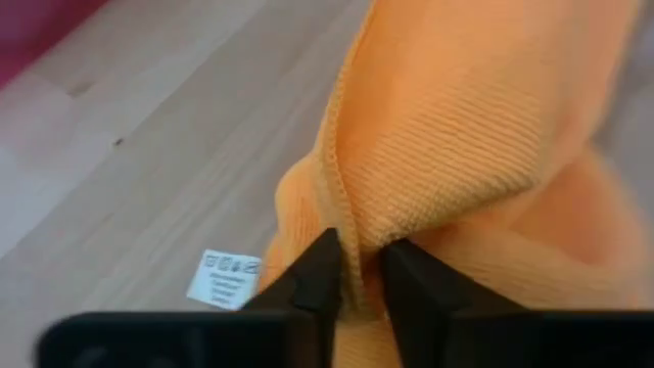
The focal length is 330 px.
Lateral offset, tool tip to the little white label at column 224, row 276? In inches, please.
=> 2.1 to the left
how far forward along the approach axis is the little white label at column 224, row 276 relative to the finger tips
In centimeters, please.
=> 1.6
